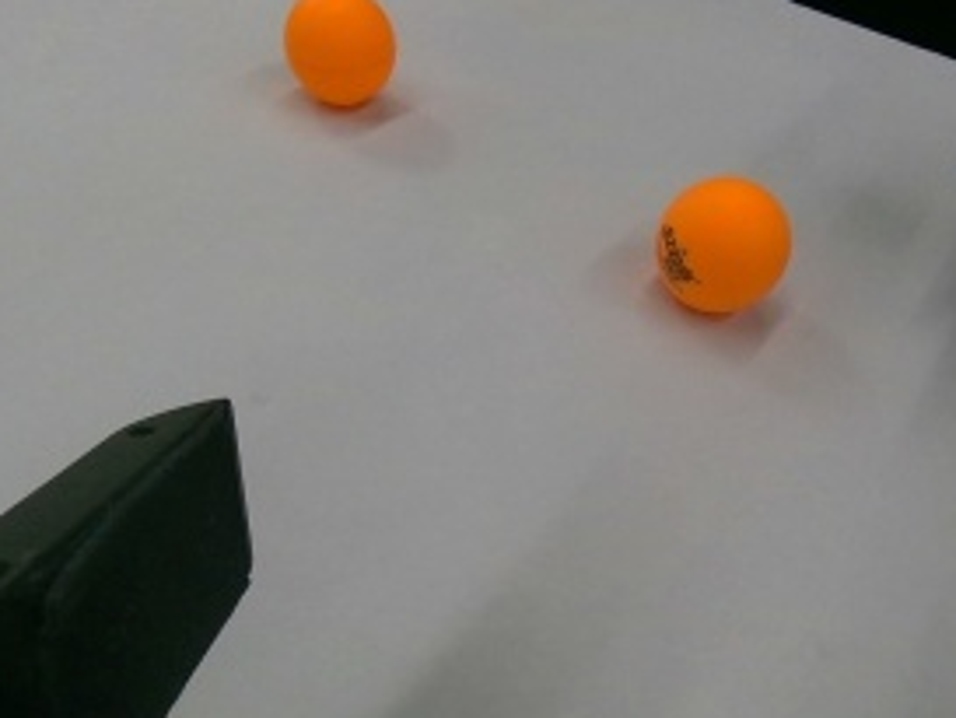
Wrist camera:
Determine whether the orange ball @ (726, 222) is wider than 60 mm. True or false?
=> false
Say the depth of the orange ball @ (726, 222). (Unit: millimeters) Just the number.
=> 214
